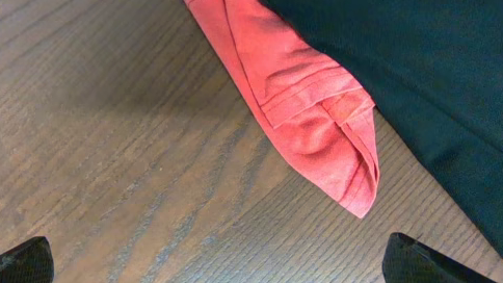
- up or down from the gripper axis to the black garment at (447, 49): up
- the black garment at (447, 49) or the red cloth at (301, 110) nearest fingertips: red cloth
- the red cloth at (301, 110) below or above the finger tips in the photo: above
